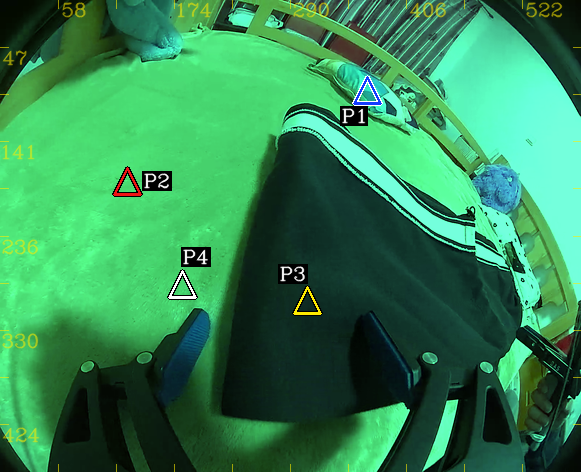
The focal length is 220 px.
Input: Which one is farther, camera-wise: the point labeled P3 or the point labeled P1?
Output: It would be the point labeled P1.
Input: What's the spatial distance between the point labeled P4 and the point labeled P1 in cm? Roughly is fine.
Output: The distance is about 66 cm.
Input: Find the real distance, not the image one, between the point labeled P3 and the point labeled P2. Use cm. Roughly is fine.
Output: It comes to 14 cm.
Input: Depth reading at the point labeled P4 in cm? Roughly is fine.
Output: Somewhere near 11 cm.
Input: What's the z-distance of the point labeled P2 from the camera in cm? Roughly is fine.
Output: Depth: 12 cm.
